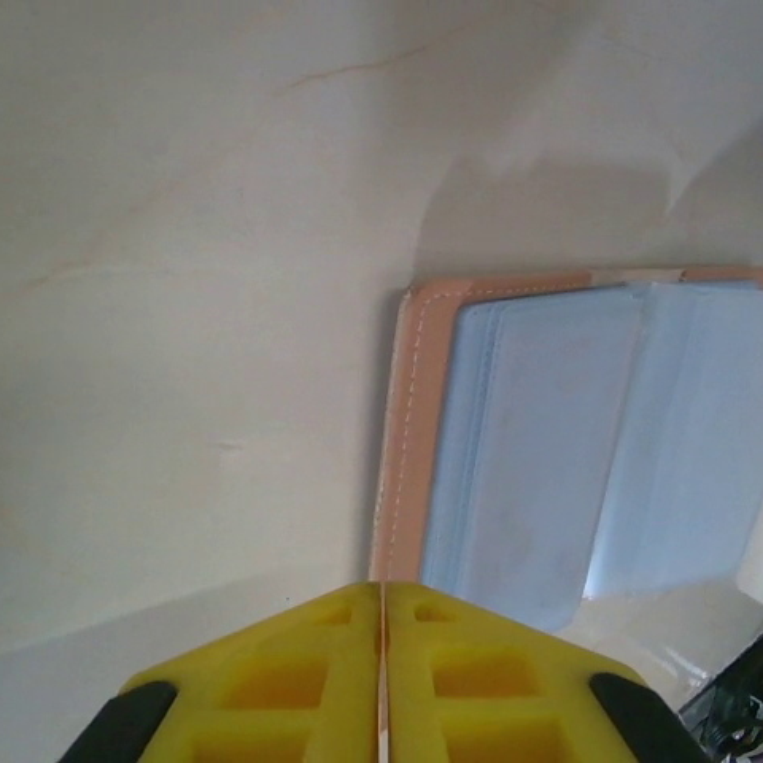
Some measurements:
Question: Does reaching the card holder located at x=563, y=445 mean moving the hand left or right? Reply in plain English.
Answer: Relative to the gripper, the card holder located at x=563, y=445 is on the right.

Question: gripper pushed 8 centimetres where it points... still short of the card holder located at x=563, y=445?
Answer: no

